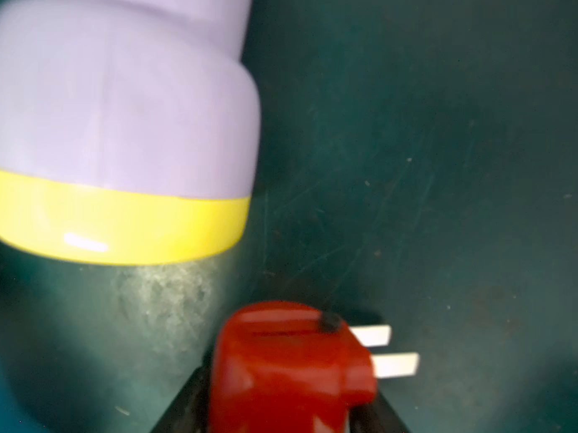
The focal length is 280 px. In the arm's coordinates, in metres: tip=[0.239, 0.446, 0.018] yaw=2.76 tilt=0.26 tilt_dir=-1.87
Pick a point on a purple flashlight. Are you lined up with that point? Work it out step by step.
Purple flashlight: pixel (115, 109)
Where the gripper would land: (275, 383)
Offset right in the picture ≈ -0.024 m
Offset up in the picture ≈ 0.076 m
Picture right, in the arm's axes = (cos(yaw), sin(yaw)) = (cos(2.76), sin(2.76)) = (-0.928, 0.372)
Picture up, in the arm's axes = (-sin(yaw), cos(yaw)) = (-0.372, -0.928)
Move = offset right × picture right + offset up × picture up = -0.024 × (-0.928, 0.372) + 0.076 × (-0.372, -0.928) = (-0.006, -0.079) m
Target = tip + move = (0.239, 0.446) + (-0.006, -0.079) = (0.233, 0.367) m
Length of the move = √((-0.006)² + (-0.079)²) = 0.079 m
Lined up (within 0.02 m)? 0.079 ≥ 0.02, so no
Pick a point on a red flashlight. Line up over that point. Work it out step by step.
Red flashlight: pixel (280, 390)
Where the gripper would land: (275, 383)
Offset right in the picture ≈ 0.002 m
Offset up in the picture ≈ 0.020 m (as if seen from straight overhead; perspective puts the point's pixel below the landing spot)
Picture right, in the arm's axes = (cos(yaw), sin(yaw)) = (cos(2.76), sin(2.76)) = (-0.928, 0.372)
Picture up, in the arm's axes = (-sin(yaw), cos(yaw)) = (-0.372, -0.928)
Move = offset right × picture right + offset up × picture up = 0.002 × (-0.928, 0.372) + 0.020 × (-0.372, -0.928) = (-0.009, -0.018) m
Target = tip + move = (0.239, 0.446) + (-0.009, -0.018) = (0.230, 0.428) m
Length of the move = √((-0.009)² + (-0.018)²) = 0.02012 m
Lined up before moving (within 0.02 m)? 0.02012 ≥ 0.02, so no
